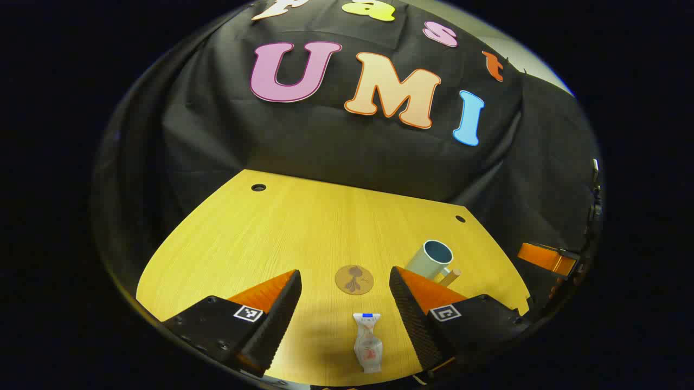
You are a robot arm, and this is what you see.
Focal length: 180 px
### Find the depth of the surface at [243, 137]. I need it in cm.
It's roughly 54.7 cm from the lens.

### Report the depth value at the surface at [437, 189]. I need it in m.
About 0.723 m.

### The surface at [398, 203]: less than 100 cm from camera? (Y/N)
Y

